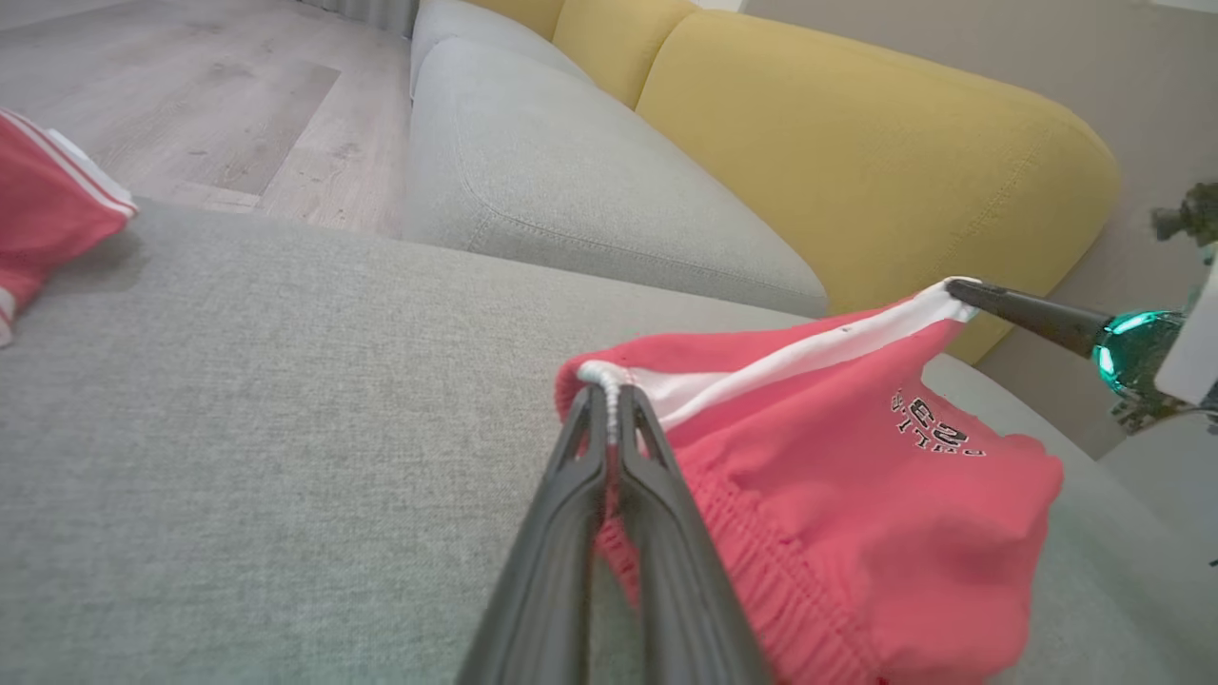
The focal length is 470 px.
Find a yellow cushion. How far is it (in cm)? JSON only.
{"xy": [915, 169], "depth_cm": 65.2}
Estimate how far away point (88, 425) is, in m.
0.116
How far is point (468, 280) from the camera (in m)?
0.254
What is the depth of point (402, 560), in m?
0.120
